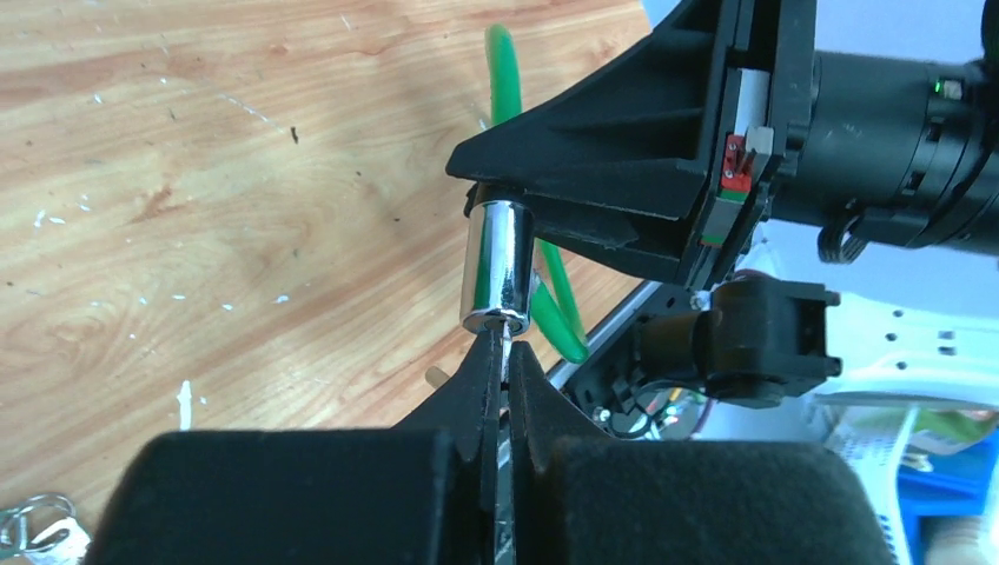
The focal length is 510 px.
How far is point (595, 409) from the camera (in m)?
0.397
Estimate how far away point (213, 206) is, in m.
0.253
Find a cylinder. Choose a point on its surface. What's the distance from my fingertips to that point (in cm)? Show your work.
Where the fingertips would meet: pixel (506, 351), depth ≈ 14.9 cm
Cylinder: pixel (501, 224), depth ≈ 15.8 cm
Ahead = object depth - fingertip depth = 15.8 - 14.9 = 0.9 cm
Right of the fingertips ≈ -0.2 cm
Down from the fingertips ≈ -3.8 cm
Straight-line distance = √(ahead² + right² + down²) = √(0.9² + (-0.2)² + (-3.8)²) = 3.9 cm
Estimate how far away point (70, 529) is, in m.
0.202
